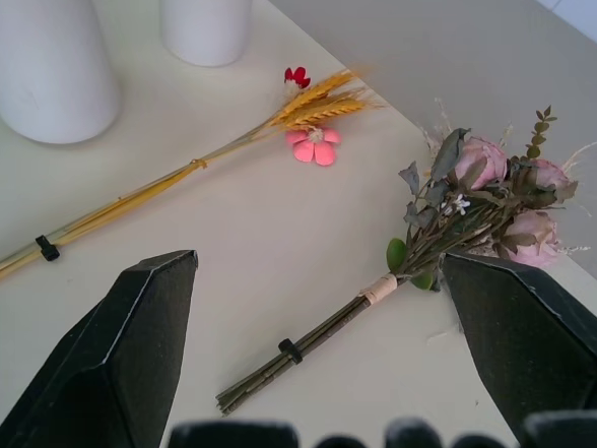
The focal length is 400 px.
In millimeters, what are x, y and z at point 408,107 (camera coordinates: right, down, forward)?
(117, -124, 428)

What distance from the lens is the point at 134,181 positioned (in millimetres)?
293

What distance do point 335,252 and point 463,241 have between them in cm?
9.6

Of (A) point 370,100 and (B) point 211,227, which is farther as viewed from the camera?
(A) point 370,100

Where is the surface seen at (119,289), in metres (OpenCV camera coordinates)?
(-0.032, 0.012, 0.072)

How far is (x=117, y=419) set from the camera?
0.199 ft

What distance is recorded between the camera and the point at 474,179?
0.301m

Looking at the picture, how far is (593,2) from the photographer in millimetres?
579

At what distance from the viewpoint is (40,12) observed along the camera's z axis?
208 millimetres

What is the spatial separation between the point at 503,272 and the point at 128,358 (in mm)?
70

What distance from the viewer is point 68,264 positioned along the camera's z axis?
0.832ft

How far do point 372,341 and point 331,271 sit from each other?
0.190 feet

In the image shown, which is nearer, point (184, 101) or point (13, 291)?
point (13, 291)

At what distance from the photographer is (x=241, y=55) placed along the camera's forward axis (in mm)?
380

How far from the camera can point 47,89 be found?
25.1 centimetres

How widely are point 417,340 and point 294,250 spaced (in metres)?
0.113

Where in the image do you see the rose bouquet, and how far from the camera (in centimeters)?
[455,218], 30.4 centimeters

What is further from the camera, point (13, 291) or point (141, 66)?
point (141, 66)
